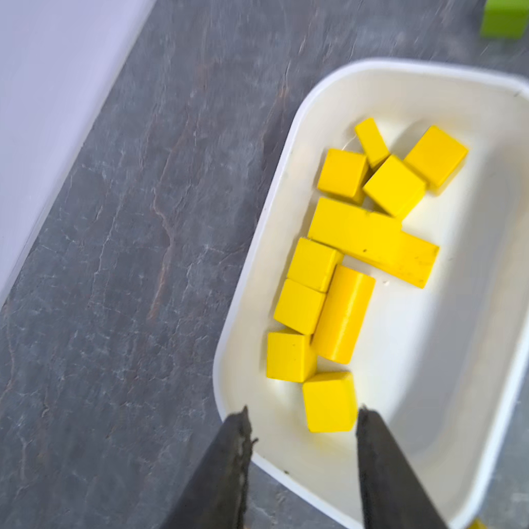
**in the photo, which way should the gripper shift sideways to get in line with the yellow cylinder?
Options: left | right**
right

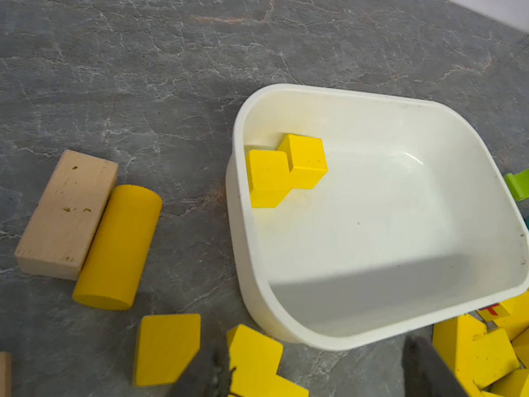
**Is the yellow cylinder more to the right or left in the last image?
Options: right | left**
left

